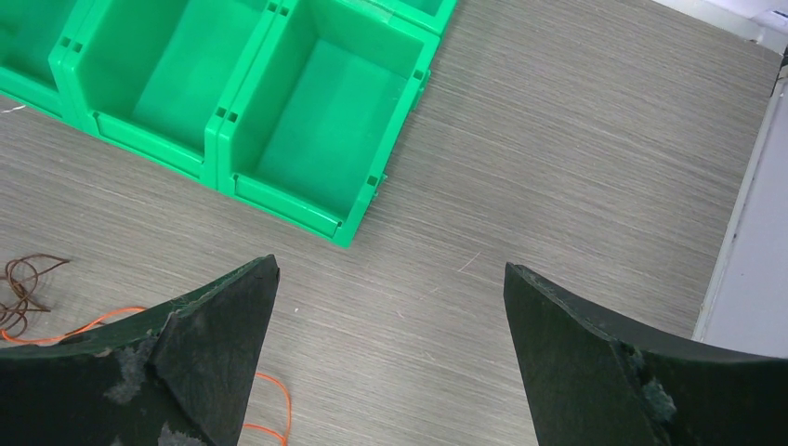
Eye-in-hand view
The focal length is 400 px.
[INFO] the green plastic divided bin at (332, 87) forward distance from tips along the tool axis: 26 centimetres
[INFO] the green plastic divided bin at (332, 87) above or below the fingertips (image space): above
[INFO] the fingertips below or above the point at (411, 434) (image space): above
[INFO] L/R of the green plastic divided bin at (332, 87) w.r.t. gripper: left
